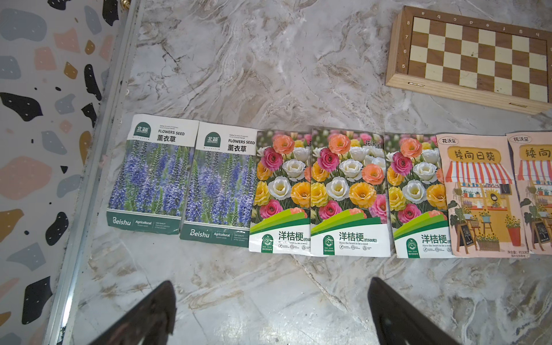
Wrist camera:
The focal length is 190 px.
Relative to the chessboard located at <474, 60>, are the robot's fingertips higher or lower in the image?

In the image, the robot's fingertips appear lower than the chessboard located at <474, 60>.

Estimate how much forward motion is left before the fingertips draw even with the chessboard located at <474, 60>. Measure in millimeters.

282 millimeters.

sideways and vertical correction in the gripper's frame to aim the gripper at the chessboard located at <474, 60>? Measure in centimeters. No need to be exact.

The alignment correction needed for the chessboard located at <474, 60> in the gripper's own frame is 31 centimeters right and 11 centimeters up.

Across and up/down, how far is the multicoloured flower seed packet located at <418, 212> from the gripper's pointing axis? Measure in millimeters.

Move the gripper 214 millimeters right and 80 millimeters down.

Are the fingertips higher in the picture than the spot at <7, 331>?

Yes.

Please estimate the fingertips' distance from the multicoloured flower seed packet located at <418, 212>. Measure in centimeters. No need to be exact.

My estimate: 29 centimeters.

